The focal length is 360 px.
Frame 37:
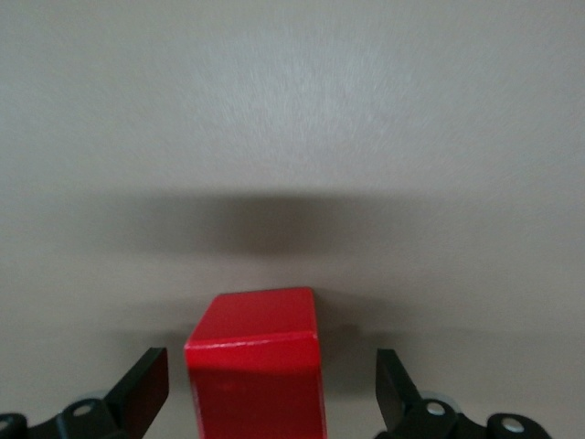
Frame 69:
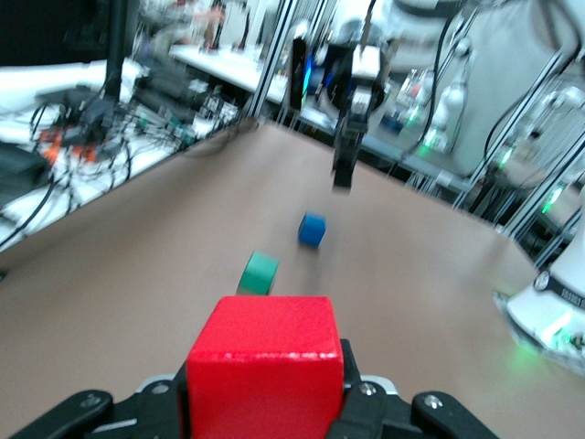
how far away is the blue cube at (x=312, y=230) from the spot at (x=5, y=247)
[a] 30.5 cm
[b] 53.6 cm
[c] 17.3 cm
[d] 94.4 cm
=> [b] 53.6 cm
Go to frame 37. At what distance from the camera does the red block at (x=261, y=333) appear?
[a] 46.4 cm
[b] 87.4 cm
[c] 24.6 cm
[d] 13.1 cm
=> [d] 13.1 cm
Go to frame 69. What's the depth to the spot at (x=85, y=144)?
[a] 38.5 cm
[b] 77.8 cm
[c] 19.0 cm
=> [b] 77.8 cm
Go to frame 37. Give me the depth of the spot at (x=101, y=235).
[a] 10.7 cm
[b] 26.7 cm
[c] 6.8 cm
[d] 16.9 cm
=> [d] 16.9 cm
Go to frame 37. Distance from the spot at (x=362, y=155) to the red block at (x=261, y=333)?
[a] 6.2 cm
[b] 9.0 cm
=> [b] 9.0 cm
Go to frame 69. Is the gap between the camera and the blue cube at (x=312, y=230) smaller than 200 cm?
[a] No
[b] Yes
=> [b] Yes
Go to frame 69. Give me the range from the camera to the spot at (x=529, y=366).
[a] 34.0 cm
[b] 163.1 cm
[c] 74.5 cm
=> [c] 74.5 cm
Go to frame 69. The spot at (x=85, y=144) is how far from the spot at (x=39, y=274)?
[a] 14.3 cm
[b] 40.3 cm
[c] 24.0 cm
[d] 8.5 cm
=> [b] 40.3 cm
